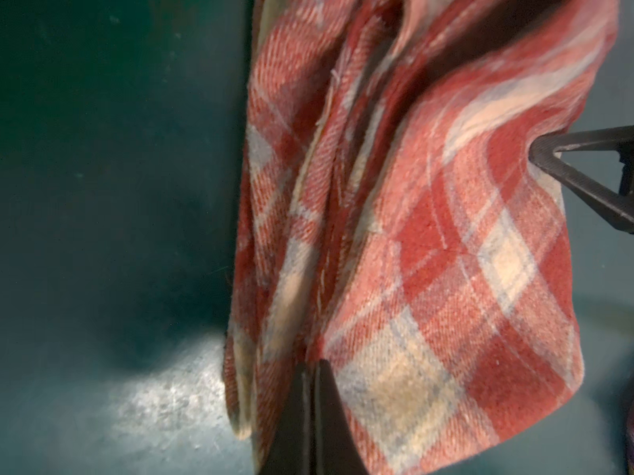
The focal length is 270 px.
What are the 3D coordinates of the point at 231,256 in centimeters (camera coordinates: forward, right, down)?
(12.2, -4.0, 0.8)

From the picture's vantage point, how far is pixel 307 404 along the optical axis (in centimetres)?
7.5

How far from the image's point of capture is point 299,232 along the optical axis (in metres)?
0.112

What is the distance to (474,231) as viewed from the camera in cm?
15.9

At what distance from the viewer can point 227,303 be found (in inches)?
4.84

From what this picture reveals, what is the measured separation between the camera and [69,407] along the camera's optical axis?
10.1 cm

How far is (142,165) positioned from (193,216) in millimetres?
27

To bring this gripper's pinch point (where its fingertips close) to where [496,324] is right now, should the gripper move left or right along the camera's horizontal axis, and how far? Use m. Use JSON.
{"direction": "right", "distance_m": 0.114}

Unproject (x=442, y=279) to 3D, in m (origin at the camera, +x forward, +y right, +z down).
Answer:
(0.149, 0.068, 0.021)

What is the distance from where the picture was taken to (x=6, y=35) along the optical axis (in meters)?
0.085

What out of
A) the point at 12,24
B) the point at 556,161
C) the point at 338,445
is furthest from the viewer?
the point at 556,161

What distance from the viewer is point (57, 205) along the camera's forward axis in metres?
0.094

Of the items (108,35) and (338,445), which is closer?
(338,445)

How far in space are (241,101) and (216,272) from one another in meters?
0.074

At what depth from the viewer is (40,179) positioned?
9.2 centimetres

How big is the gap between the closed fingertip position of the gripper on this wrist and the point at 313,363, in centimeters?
0.7

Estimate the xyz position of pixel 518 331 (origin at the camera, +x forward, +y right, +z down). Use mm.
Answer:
(175, 128, 56)

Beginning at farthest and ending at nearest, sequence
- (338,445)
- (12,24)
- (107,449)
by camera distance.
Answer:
(107,449), (12,24), (338,445)

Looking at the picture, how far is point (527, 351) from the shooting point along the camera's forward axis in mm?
173

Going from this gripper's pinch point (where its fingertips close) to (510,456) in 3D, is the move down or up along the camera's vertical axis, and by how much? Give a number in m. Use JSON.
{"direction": "down", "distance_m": 0.124}

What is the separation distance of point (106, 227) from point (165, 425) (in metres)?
0.083

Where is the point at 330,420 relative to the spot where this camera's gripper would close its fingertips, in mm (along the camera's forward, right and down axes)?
(-26, 7, -5)

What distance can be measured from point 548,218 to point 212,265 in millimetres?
228

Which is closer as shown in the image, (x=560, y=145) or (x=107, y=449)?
(x=107, y=449)

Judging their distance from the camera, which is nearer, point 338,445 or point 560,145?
point 338,445

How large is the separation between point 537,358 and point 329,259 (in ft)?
0.517
